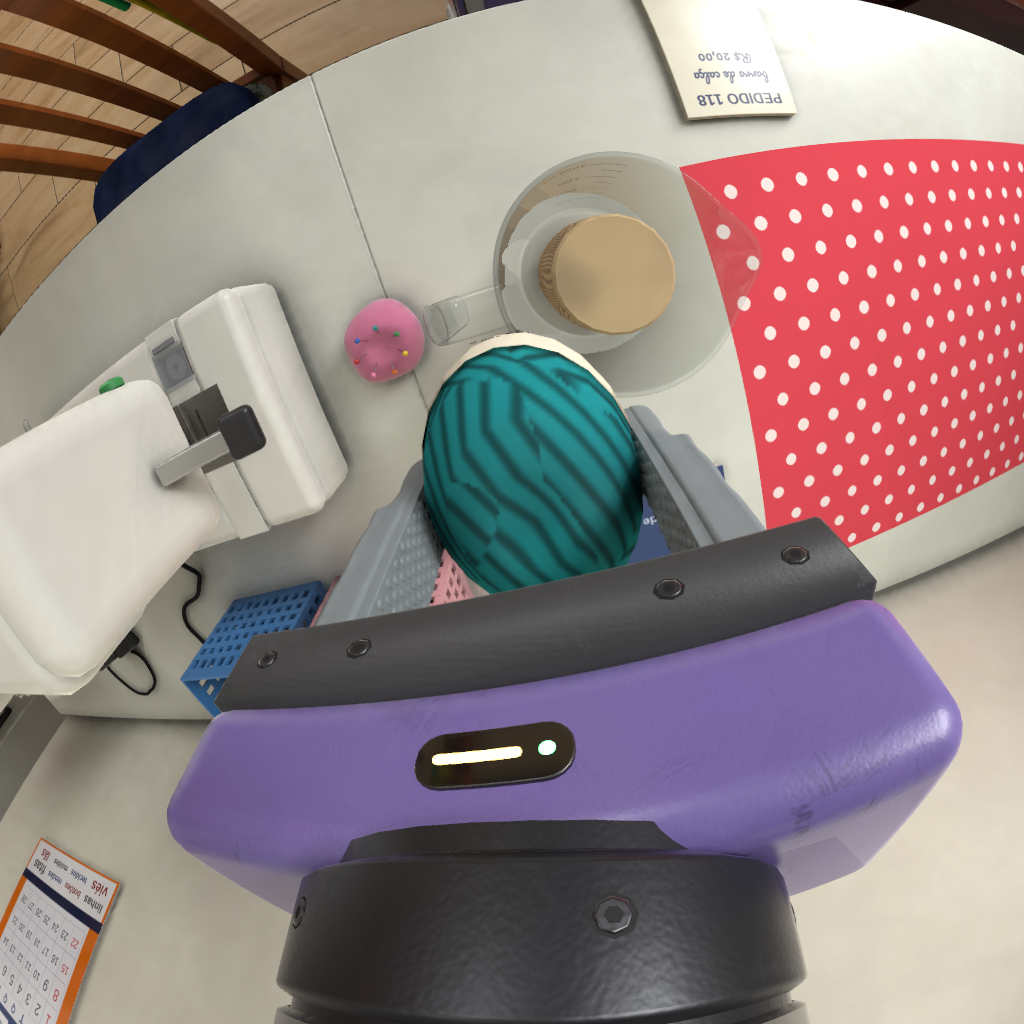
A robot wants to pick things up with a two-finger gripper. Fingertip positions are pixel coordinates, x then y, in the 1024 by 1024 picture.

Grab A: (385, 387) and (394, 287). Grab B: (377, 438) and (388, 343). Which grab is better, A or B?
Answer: A

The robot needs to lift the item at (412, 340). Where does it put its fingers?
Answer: [[365, 291], [413, 383]]

